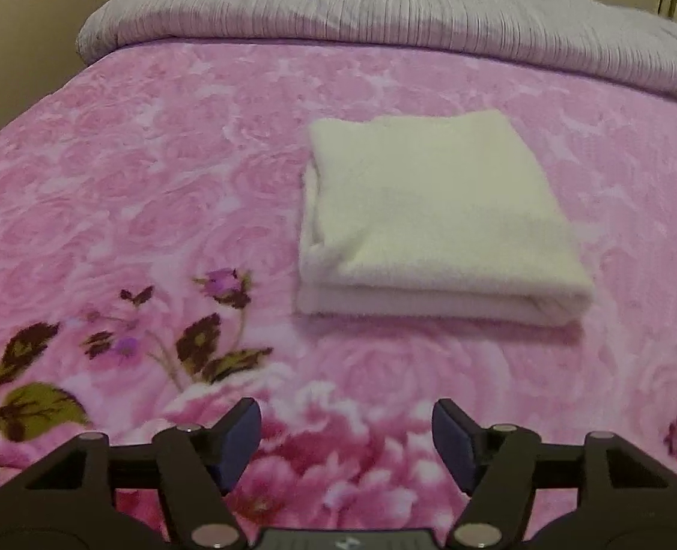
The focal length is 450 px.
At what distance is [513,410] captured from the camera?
0.268 meters

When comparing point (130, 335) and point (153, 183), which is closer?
point (130, 335)

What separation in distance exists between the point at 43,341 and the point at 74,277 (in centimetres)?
7.4

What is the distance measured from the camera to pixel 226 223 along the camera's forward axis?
409mm

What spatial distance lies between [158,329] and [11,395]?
0.416 ft

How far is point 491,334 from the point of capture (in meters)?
0.312

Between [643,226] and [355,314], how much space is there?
36.7cm

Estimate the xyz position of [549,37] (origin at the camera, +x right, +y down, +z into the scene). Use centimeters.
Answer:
(44.1, -51.2, 77.7)

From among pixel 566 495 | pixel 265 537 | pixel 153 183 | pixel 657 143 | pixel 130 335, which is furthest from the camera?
pixel 657 143

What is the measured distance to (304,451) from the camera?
25.0cm

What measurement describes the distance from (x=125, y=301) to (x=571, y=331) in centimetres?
35.2

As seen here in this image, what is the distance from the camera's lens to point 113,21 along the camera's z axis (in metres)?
0.845

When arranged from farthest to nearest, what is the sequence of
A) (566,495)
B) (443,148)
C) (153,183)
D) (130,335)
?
(153,183), (443,148), (130,335), (566,495)

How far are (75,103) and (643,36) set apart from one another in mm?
1222

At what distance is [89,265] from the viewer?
35.8cm

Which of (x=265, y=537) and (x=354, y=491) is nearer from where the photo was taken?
(x=265, y=537)

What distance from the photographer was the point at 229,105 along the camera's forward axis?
62.2 centimetres

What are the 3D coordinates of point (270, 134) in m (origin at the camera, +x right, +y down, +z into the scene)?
(-0.086, -0.179, 0.546)

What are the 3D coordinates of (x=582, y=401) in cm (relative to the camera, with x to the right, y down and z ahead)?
(17.1, 8.6, 27.0)

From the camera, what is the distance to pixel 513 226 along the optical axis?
1.030 ft

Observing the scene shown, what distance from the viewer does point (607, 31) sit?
779 mm

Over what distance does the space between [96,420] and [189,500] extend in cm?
22.7

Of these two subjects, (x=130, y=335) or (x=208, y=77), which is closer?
(x=130, y=335)
